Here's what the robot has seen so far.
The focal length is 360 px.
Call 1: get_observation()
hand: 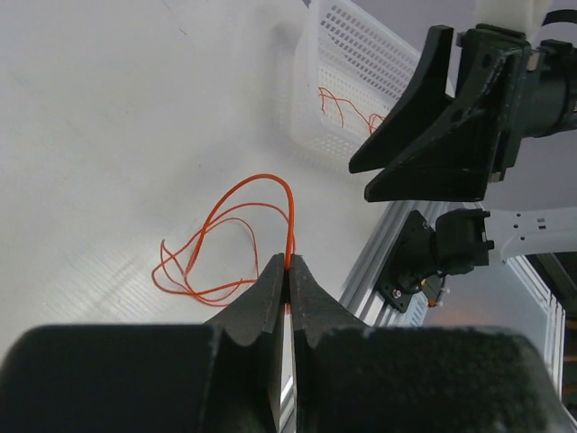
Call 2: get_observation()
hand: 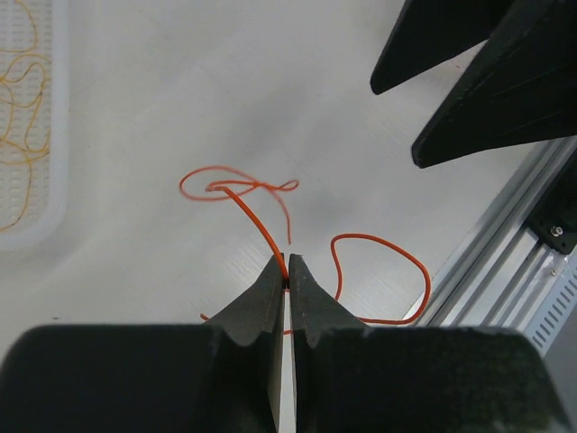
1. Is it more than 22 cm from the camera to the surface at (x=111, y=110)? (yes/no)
yes
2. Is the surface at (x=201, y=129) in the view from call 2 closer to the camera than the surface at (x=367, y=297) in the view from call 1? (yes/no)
yes
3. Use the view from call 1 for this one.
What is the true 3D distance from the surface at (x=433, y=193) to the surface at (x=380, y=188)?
3.8 cm
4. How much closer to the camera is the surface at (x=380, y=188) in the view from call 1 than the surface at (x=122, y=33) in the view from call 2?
17.0 cm
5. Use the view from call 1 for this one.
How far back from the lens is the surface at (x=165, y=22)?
47.9 cm
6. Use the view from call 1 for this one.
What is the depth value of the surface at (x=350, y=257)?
54.0 cm
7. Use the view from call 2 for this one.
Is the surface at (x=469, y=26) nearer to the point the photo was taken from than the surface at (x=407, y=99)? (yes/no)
yes
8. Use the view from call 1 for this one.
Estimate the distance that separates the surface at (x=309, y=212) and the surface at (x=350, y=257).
9.6 cm
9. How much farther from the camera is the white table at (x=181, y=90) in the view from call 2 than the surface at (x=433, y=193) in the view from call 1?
17.0 cm
